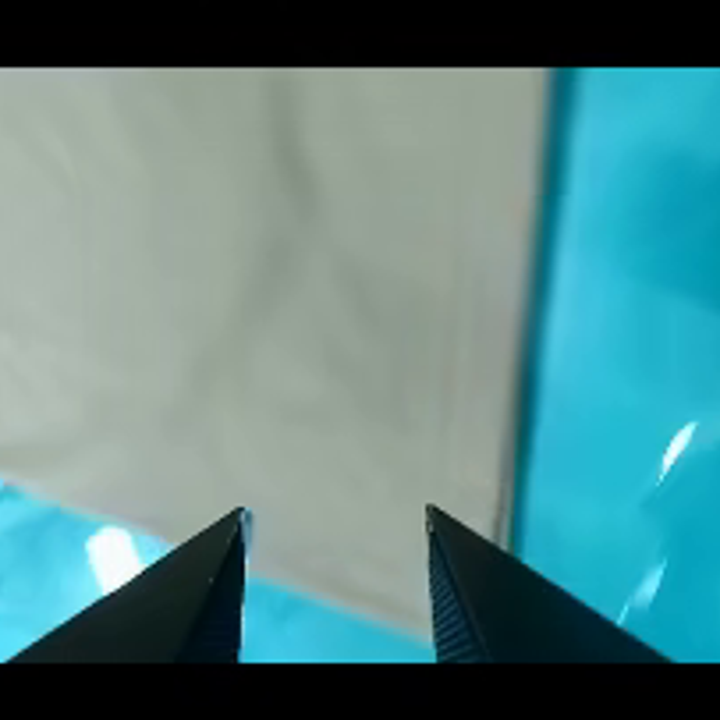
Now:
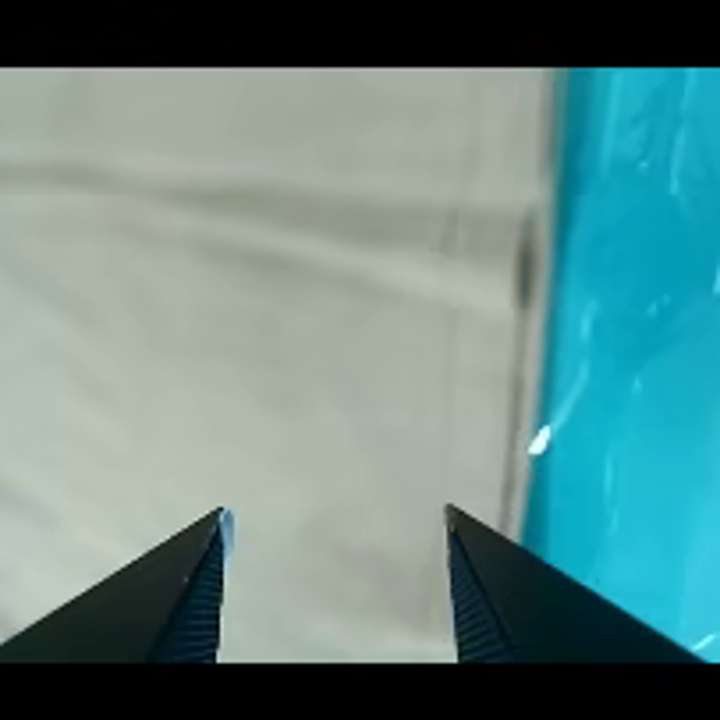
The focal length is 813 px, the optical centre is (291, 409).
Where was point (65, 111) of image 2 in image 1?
out of view
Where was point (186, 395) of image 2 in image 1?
[207, 120]
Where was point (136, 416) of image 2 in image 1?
[161, 166]
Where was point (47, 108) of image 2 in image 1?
out of view
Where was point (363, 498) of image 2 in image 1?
[435, 214]
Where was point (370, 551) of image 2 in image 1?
[456, 293]
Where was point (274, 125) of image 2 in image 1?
out of view
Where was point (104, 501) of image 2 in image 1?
[150, 291]
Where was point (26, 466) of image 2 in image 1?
[68, 263]
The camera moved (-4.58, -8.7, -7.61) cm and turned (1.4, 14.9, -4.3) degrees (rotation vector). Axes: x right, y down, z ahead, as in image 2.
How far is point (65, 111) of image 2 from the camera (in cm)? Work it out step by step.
Same point in image 1: out of view, so can't triangulate
Estimated depth: about 29.4 cm
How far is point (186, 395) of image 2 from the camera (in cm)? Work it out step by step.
Same point in image 1: (207, 120)
Lens distortion: small
Without the rotation = (207, 120) rotated by (-1.4, -14.9, 4.3) degrees = (7, 112)
Shift in y = 112 - 395 = -283 px
Pixels from centre = 112 - 409 = -297 px
Depth = (focal length * move down - pixels from centre * move ahead) / shift = (813 * (-8.7) - (-297) * (-7.61)) / (-283) = (-7073.1 - 2260.17) / (-283) = -9333.27 / (-283) = 33.0 cm
